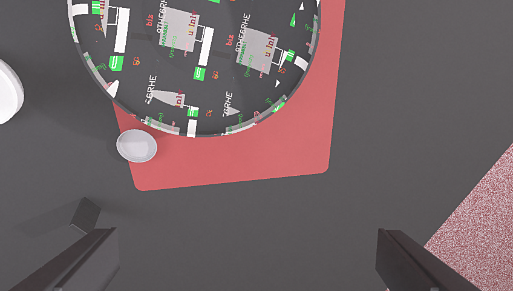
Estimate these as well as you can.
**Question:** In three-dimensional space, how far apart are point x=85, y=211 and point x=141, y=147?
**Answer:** about 127 millimetres

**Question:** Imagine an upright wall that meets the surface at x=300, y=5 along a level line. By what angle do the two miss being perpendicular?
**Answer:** about 48°

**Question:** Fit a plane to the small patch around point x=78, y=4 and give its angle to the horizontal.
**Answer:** about 70°

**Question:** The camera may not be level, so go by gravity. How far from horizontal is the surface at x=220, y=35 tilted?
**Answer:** about 0°

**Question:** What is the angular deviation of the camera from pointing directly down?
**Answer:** about 32°

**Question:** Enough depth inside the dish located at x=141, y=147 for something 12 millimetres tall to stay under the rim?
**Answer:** no

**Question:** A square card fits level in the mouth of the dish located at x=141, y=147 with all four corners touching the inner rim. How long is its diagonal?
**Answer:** about 50 millimetres

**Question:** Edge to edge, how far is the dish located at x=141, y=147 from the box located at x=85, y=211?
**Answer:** about 98 millimetres

